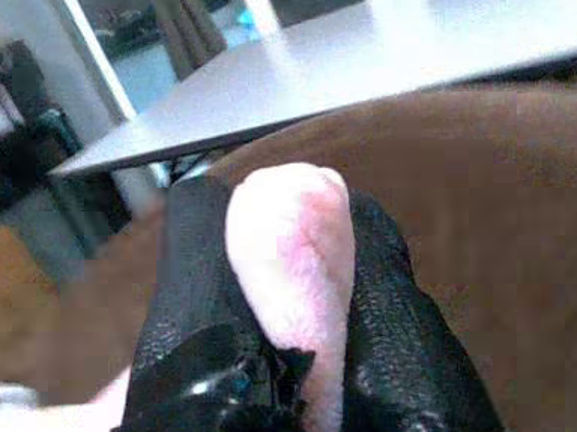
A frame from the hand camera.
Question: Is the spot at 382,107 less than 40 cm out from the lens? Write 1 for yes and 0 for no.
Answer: 0

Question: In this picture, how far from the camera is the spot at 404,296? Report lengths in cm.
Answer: 6.9 cm

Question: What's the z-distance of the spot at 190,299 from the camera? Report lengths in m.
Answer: 0.065 m

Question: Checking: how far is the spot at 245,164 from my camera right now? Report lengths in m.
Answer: 0.705 m

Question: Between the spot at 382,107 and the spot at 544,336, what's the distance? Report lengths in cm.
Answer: 26.8 cm

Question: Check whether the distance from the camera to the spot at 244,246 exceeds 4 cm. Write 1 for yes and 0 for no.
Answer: 1

